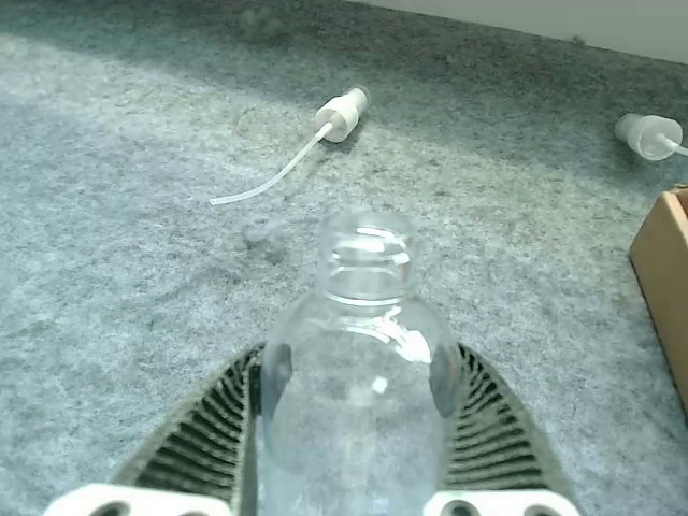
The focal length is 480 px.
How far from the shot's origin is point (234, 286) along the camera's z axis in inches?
9.19

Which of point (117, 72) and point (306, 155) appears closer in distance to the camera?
point (306, 155)

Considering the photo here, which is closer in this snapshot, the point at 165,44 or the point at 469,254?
the point at 469,254

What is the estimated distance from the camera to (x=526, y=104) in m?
0.333

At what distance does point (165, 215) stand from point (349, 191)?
10.2cm

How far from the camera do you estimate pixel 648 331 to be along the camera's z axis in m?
0.221

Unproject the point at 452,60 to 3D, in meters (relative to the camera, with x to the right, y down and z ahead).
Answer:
(0.072, -0.150, 0.367)

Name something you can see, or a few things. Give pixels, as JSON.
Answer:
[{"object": "open-necked bottle", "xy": [359, 399]}]

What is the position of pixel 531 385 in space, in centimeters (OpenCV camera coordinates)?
(7.3, 5.3, 20.4)

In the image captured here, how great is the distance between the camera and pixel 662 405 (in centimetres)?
19.9

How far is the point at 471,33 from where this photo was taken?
0.392m

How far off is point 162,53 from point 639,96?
348 millimetres

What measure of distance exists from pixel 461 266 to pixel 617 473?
0.356ft

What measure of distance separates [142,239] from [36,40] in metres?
0.252

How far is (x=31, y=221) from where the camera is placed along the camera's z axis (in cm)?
25.7

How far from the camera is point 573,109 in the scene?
33.0cm

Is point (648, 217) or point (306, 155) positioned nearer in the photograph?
point (648, 217)

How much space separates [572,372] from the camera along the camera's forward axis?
20.8 cm
